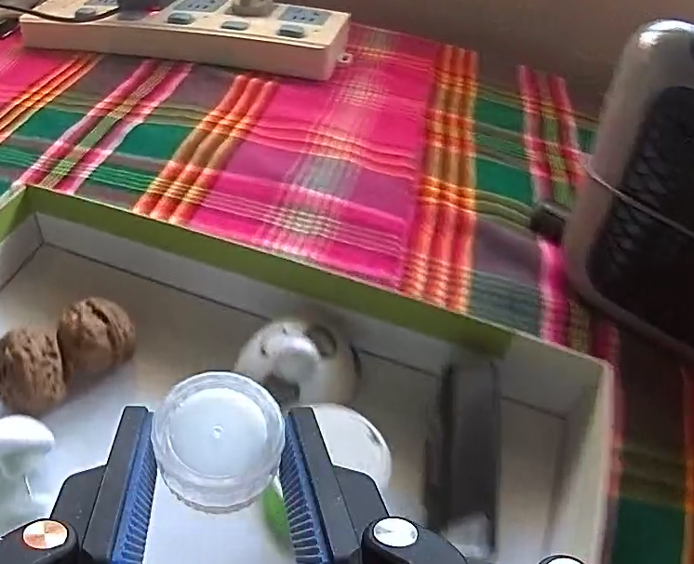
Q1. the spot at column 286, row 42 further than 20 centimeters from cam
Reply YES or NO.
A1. YES

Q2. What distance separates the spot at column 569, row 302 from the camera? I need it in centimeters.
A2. 25.1 centimeters

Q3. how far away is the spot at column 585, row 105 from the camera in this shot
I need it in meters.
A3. 0.402 meters

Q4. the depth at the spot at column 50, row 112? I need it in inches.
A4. 12.3 inches

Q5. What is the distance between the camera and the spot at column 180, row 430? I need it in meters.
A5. 0.109 meters

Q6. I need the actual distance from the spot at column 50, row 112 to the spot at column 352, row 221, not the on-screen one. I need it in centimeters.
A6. 20.4 centimeters

